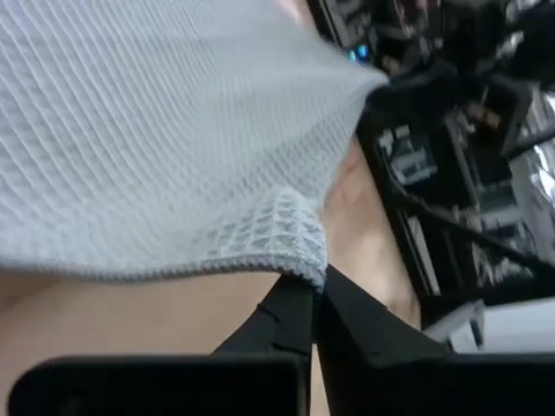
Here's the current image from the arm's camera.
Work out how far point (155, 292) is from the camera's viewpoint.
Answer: Approximately 7.2 inches.
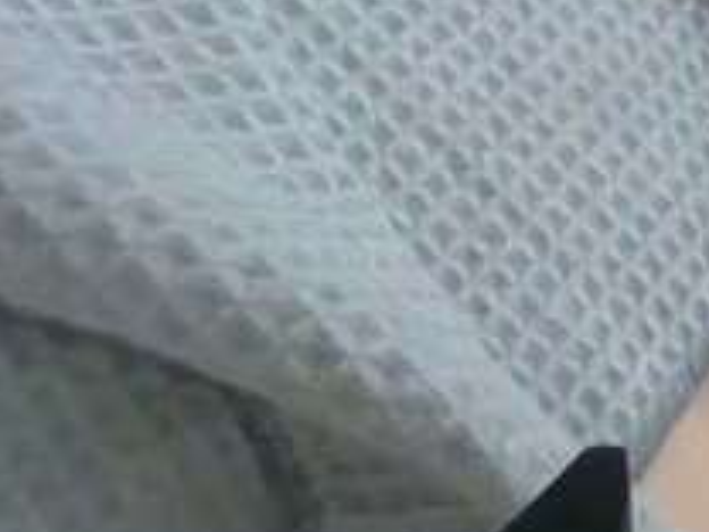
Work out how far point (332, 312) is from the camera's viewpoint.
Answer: Approximately 6.4 inches.
